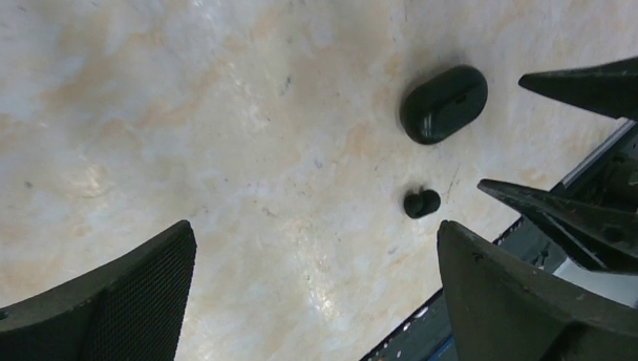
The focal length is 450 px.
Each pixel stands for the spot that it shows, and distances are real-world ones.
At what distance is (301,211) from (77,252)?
0.385 feet

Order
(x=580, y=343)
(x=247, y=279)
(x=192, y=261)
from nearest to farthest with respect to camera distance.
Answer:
(x=580, y=343) → (x=192, y=261) → (x=247, y=279)

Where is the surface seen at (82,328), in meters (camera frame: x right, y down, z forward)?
(-0.041, 0.026, 0.078)

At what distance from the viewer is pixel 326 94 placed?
0.804 ft

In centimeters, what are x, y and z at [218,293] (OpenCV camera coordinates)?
(-5.5, 6.1, 24.8)

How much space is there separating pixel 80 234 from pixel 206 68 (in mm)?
90

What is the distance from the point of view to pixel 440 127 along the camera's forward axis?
27.6cm

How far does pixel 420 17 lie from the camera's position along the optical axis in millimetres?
265

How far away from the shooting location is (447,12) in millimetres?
277

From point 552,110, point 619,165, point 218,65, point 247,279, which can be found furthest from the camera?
point 619,165

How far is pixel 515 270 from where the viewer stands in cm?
10.3

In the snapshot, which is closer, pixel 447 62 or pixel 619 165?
pixel 447 62

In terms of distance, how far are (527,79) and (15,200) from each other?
271mm

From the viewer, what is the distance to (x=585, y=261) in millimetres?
255

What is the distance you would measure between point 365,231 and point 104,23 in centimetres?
19.7

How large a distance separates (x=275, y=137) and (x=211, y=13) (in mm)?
69

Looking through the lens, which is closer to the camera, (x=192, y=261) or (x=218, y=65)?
(x=192, y=261)

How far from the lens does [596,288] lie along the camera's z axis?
61.9 centimetres

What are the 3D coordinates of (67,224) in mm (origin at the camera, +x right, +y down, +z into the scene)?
(-105, 18, 188)

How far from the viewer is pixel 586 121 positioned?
444mm

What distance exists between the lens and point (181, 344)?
0.804ft

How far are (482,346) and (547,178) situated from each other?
374 millimetres
